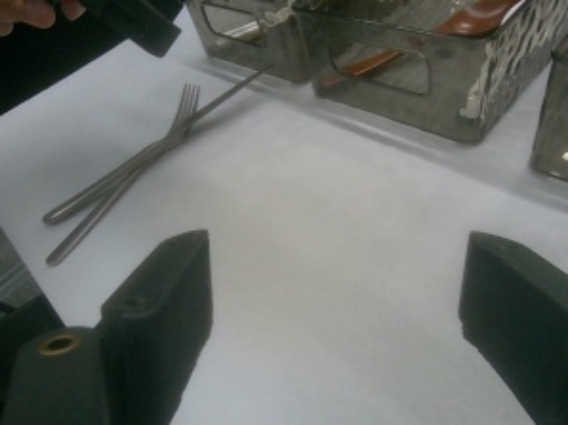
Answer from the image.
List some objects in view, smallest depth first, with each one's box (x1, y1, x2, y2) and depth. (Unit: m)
- thin metal utensil: [44, 65, 273, 225]; 0.332 m
- clear gray plastic bin: [187, 0, 309, 82]; 0.379 m
- thin metal utensil: [46, 84, 200, 267]; 0.395 m

